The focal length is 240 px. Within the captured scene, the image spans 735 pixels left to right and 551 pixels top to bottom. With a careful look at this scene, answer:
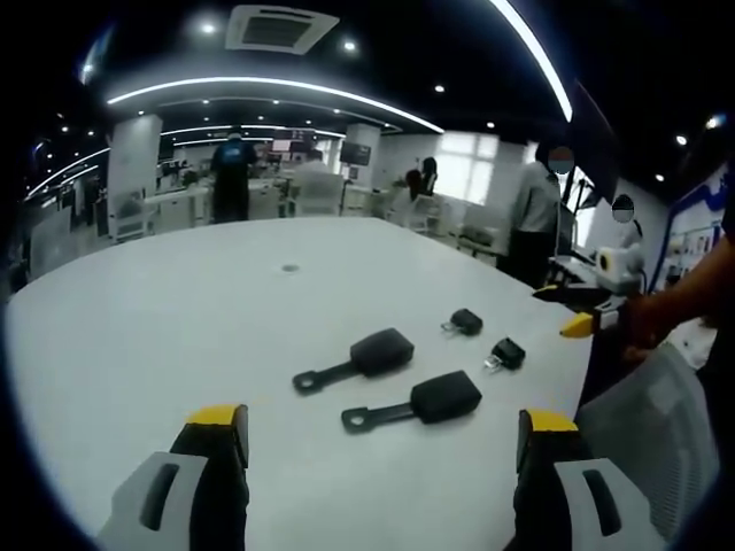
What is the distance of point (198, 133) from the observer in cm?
320.8

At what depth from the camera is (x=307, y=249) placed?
0.68 m

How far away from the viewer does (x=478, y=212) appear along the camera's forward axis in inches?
125.50

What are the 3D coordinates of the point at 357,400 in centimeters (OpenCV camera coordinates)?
(-2.3, 12.0, 26.2)

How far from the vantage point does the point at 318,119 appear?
15.065 feet

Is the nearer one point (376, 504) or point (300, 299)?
point (376, 504)

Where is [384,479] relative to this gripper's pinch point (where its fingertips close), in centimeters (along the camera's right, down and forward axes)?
(0.2, 11.0, 6.3)

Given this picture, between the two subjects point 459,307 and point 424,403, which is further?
point 459,307

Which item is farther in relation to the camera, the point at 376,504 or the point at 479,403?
the point at 479,403

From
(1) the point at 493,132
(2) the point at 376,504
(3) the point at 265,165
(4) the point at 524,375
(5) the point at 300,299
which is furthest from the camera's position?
(1) the point at 493,132

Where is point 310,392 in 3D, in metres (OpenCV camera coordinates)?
(-0.078, 0.111, 0.259)

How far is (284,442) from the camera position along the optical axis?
194 millimetres

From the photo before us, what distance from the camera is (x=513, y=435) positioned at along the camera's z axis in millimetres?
230

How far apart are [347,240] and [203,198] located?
2.74m

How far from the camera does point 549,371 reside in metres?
0.35

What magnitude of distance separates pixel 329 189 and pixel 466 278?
2343 millimetres

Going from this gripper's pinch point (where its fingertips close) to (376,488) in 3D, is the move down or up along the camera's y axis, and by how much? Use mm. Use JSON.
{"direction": "down", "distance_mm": 114}

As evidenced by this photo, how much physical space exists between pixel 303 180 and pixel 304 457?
9.177 ft

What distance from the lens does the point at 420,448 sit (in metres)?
0.21

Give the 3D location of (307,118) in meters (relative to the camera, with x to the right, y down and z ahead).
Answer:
(-1.674, -4.194, 4.477)

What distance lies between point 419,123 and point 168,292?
5.79 meters

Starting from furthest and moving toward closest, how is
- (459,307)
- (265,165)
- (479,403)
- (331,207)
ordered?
(265,165)
(331,207)
(459,307)
(479,403)

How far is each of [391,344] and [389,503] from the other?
0.648 ft

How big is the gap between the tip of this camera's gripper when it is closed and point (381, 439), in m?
0.14

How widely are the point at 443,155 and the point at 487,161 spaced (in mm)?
1069

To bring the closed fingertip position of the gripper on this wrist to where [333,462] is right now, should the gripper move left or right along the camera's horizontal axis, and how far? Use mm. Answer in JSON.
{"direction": "left", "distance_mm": 45}

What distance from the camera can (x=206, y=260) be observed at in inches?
20.47
